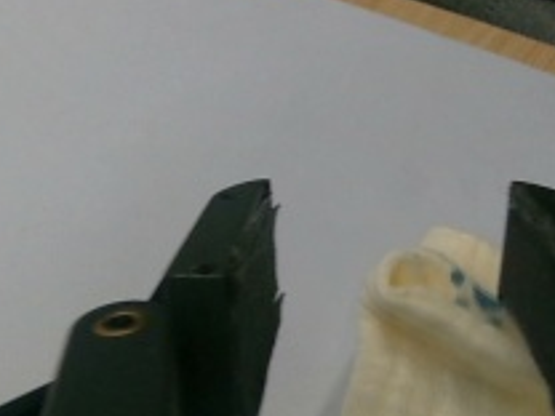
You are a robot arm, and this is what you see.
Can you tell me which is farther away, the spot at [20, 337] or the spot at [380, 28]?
The spot at [380, 28].
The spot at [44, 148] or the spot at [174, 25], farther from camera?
The spot at [174, 25].
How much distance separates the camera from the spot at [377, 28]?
23.2 cm.
